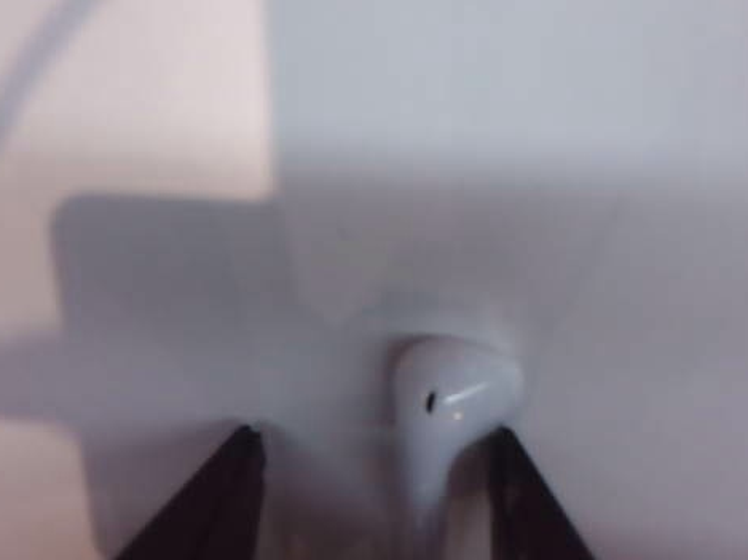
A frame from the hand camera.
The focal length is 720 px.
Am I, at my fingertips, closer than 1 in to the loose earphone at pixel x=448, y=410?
yes
